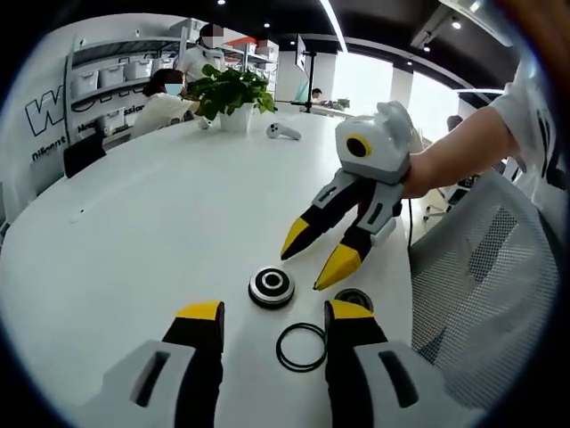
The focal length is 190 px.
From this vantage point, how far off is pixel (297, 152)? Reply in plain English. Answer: I'd estimate 21.0in.
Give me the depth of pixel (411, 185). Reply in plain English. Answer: Looks like 7.4in.
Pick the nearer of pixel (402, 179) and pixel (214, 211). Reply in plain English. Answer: Pixel (402, 179) is the nearer one.
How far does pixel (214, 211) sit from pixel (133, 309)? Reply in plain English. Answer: I get 7.3in.
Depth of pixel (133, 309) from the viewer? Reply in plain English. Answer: The depth is 5.2in.
